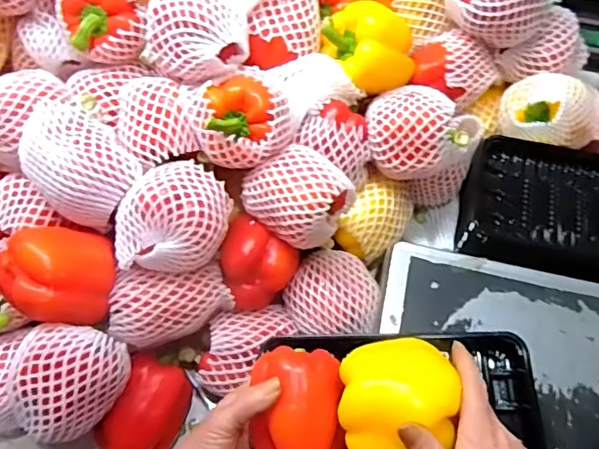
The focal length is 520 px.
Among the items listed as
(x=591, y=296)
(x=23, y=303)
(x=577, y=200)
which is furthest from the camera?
(x=577, y=200)

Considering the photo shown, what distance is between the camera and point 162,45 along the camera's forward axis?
1.625ft

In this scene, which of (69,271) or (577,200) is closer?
(69,271)

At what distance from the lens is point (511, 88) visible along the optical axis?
1.988 feet

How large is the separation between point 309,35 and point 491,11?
0.644 ft

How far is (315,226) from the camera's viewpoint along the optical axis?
49.1cm

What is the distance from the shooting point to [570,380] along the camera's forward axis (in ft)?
1.619

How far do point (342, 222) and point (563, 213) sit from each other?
0.246 metres

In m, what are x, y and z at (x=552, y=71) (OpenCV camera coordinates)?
(0.294, -0.177, 0.603)

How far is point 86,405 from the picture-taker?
467 mm

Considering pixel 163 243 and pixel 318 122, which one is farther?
pixel 318 122

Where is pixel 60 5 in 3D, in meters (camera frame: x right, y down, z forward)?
(-0.252, -0.231, 0.548)

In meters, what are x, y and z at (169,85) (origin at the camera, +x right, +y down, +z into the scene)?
(-0.129, -0.138, 0.516)

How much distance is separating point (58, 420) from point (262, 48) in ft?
1.317

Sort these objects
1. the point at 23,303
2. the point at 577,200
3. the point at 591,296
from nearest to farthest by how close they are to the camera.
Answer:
the point at 23,303 → the point at 591,296 → the point at 577,200

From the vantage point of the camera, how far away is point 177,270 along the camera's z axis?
1.611 feet

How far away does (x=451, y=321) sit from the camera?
51.6 cm

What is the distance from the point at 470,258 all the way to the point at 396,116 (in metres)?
0.165

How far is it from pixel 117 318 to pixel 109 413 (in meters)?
0.096

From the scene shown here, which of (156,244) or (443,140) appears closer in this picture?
(156,244)

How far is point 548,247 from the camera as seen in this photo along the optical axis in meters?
0.569

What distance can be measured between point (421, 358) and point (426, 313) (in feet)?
0.355

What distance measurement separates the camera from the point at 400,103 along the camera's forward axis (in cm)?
54.0
